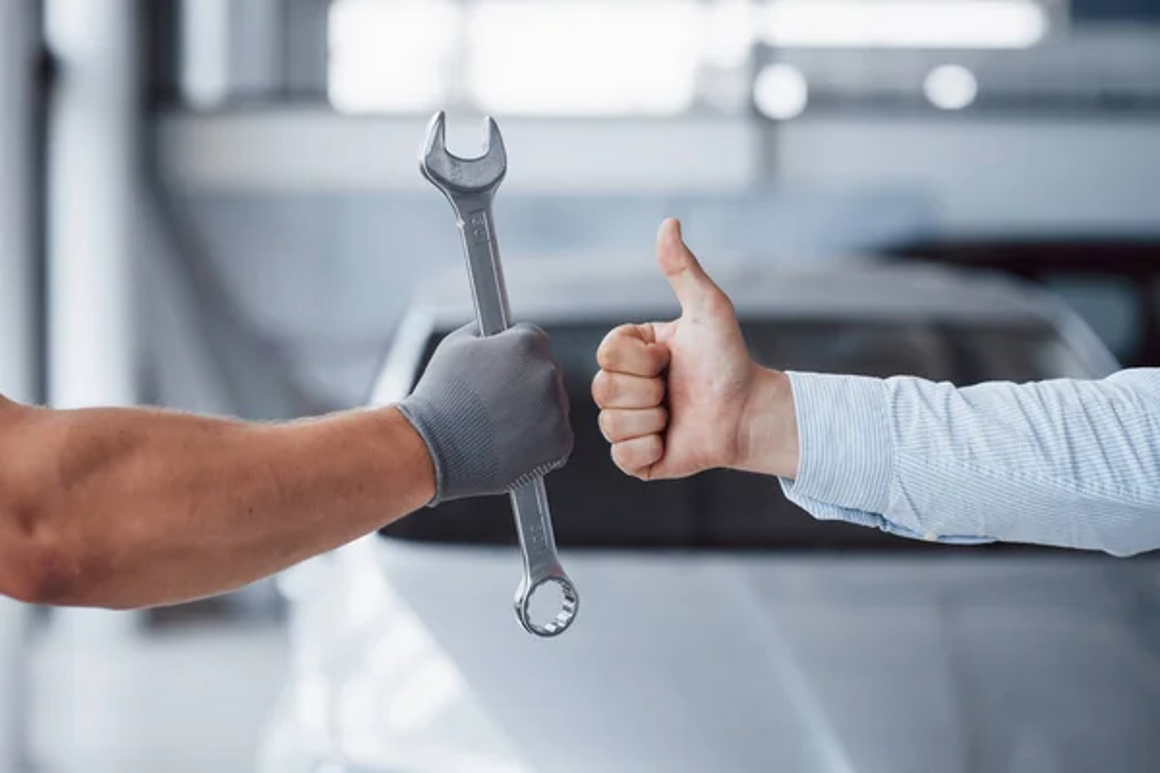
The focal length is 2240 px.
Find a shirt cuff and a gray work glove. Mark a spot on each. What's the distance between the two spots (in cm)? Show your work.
Shirt cuff: at (841, 441), depth ≈ 124.2 cm
Gray work glove: at (492, 412), depth ≈ 116.2 cm
Gap in the image plane ≈ 19.2 cm
Depth gap = 124.2 - 116.2 = 8.0 cm
Straight-line distance = √(gap in the image plane² + depth gap²) = √(19.2² + 8.0²) = 20.8 cm
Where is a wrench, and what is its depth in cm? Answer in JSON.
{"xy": [497, 317], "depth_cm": 117.3}
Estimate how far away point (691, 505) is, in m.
1.687
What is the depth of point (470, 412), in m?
1.160
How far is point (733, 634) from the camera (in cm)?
149.6
